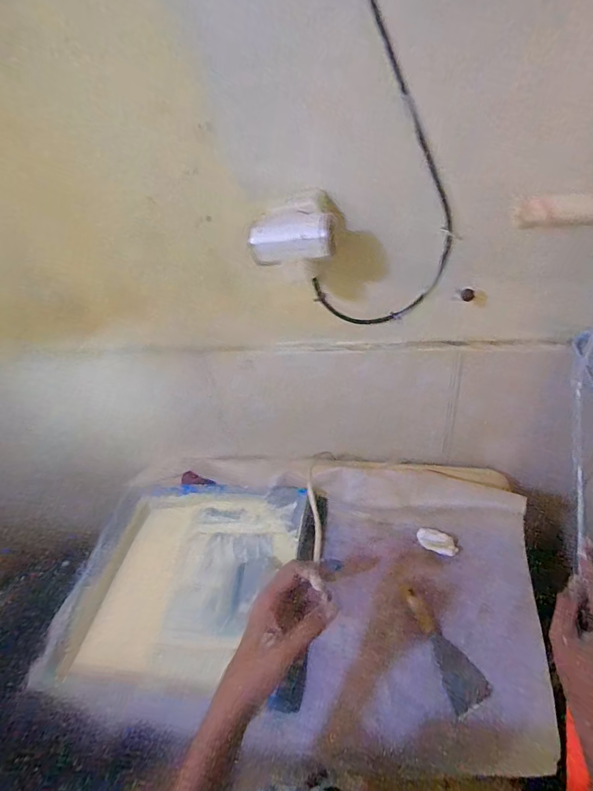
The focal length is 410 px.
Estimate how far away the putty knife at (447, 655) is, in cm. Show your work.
Edge pixels: (411, 588), (465, 714)
Actual size across the view ≈ 19.1 cm
Apparent size = √((465 − 411)² + (714 − 588)²) = 137 px
Distance = focal length × actual size / apparent size = 410 × 19.1 / 137 = 57.2 cm
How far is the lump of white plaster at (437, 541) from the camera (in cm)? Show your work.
Edge pixels: (416, 533), (459, 551)
Actual size across the view ≈ 7.1 cm
Apparent size = √((459 − 416)² + (551 − 533)²) = 47 px
Distance = focal length × actual size / apparent size = 410 × 7.1 / 47 = 61.9 cm
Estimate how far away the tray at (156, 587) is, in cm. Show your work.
Edge pixels: (37, 680), (305, 493)
Actual size across the view ≈ 49.6 cm
Apparent size = √((305 − 37)² + (680 − 493)²) = 327 px
Distance = focal length × actual size / apparent size = 410 × 49.6 / 327 = 62.2 cm
